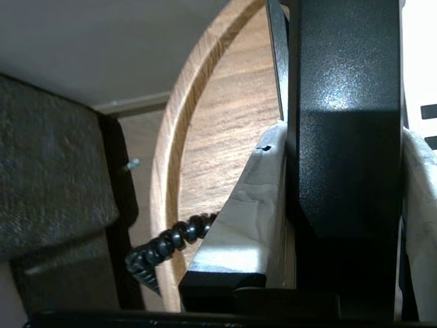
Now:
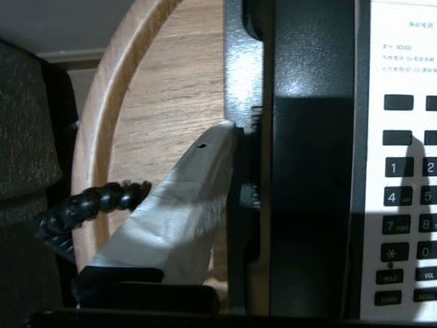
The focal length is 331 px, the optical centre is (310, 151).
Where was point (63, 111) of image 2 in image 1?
[115, 157]
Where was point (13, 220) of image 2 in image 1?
[81, 257]
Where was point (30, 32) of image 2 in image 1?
[90, 89]
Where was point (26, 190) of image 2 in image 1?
[90, 229]
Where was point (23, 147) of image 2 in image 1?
[87, 191]
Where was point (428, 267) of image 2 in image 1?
out of view
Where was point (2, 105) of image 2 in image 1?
[69, 154]
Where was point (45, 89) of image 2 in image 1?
[101, 137]
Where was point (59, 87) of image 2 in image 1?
[112, 135]
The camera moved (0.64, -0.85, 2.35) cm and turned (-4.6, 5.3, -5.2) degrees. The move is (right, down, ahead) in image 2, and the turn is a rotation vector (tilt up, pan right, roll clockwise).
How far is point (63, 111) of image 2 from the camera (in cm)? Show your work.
Same point in image 1: (115, 157)
Lens distortion: small
Without the rotation = (115, 157) rotated by (4.6, -5.3, 5.2) degrees = (72, 110)
Parallax in x = 72 - 63 = 9 px, too small to triangulate
Depth ≈ 70.7 cm
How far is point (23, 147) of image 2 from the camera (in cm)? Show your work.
Same point in image 1: (87, 191)
Lens distortion: small
Without the rotation = (87, 191) rotated by (4.6, -5.3, 5.2) degrees = (39, 143)
Parallax in x = 39 - 23 = 16 px
Pixels from centre = 39 - 310 = -271 px
Depth = (focal length * move right - pixels from centre * move ahead) / parallax = (331 * 0.64 - (-271) * 2.35) / 16 = (211.84 - (-636.85)) / 16 = 848.69 / 16 = 53.0 cm
